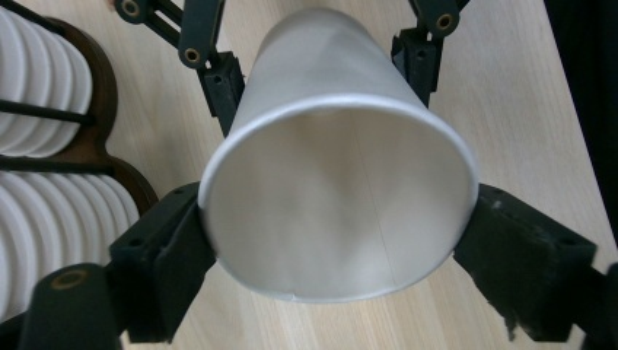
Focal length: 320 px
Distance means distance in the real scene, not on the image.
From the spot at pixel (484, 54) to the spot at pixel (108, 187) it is 246 millimeters.
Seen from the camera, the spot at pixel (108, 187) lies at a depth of 198 millimeters.
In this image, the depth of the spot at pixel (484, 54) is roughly 190 millimeters.
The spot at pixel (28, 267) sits 138 millimeters from the camera.
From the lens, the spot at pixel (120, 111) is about 224 millimeters away.
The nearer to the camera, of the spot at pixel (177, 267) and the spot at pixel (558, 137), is the spot at pixel (177, 267).
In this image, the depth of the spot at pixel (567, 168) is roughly 186 millimeters.
